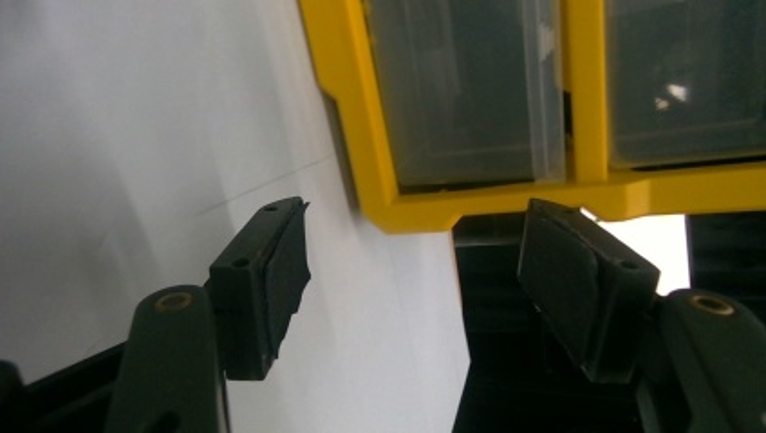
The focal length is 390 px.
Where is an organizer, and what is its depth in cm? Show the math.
Position in the image: (470, 109)
Opposite edges: (381, 96), (558, 86)
Span in pixels = √((558 - 381)² + (96 - 86)²) = 177 px
Physical span ≈ 7.7 cm
Distance = focal length · physical span / span in pixels = 390 · 7.7 / 177 = 17.0 cm
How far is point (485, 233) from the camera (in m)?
1.661
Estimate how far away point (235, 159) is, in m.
0.134
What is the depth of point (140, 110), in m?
0.102
